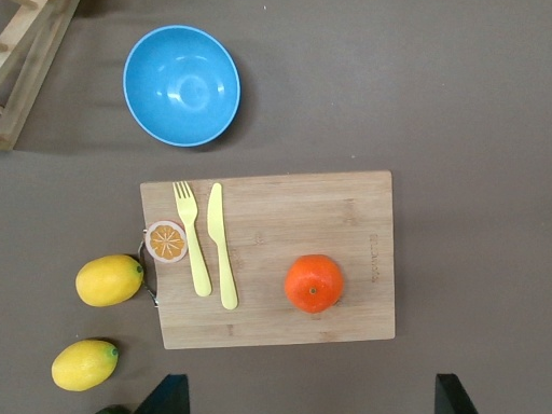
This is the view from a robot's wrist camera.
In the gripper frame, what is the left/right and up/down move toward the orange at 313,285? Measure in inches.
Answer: Move the gripper 0.9 inches left and 1.6 inches down.
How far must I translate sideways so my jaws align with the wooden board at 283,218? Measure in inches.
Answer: Should be 2.6 inches left.
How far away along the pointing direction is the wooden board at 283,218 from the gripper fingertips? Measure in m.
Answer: 0.396 metres from the fingertips.
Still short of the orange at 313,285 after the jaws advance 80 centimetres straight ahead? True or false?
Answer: False.
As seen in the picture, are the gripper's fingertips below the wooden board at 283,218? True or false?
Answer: True.
